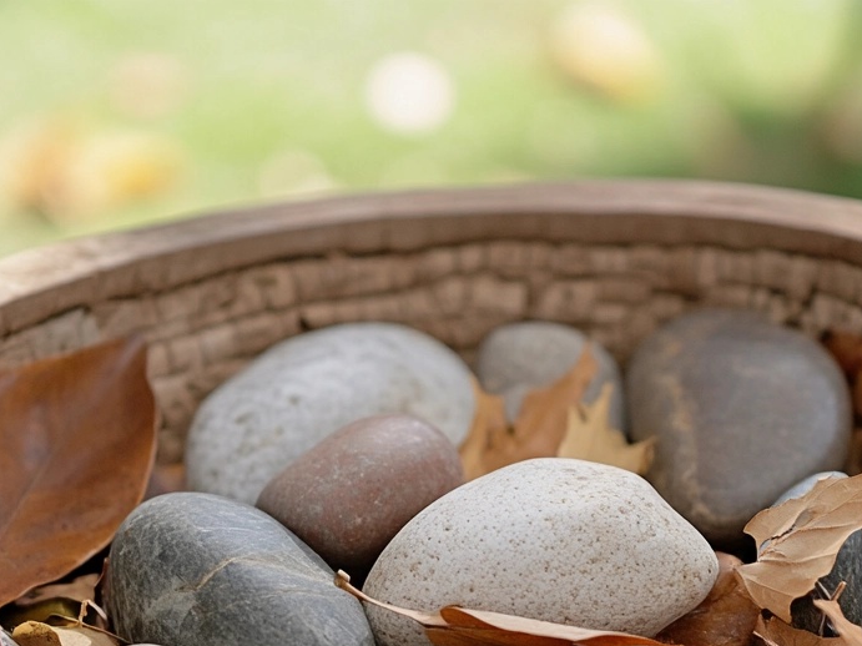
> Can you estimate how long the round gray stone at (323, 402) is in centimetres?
7.2cm.
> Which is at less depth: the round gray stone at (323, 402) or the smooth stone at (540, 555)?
The smooth stone.
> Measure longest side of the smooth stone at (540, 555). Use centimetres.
7.3cm.
